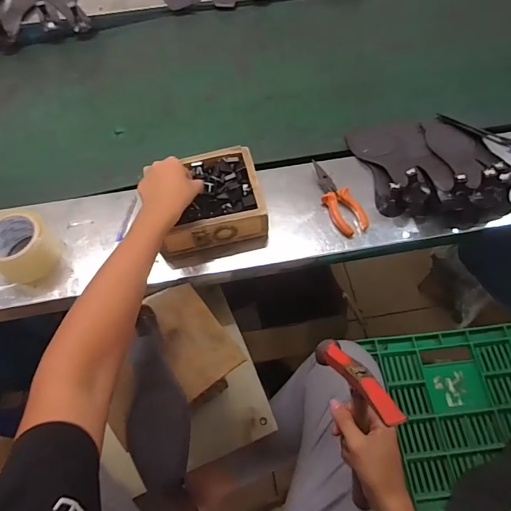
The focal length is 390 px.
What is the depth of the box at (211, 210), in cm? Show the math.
Opposite edges: (162, 246), (268, 222)
Physical size parallel to the image plane ≈ 18.1 cm
Size in the image = √((268 - 162)² + (246 - 222)²) = 109 px
Depth = focal length × physical size / size in the image = 390 × 18.1 / 109 = 64.8 cm
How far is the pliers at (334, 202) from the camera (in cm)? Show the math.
Opposite edges: (312, 160), (365, 231)
Physical size parallel to the image plane ≈ 15.3 cm
Size in the image = √((365 - 312)² + (231 - 160)²) = 89 px
Depth = focal length × physical size / size in the image = 390 × 15.3 / 89 = 67.0 cm
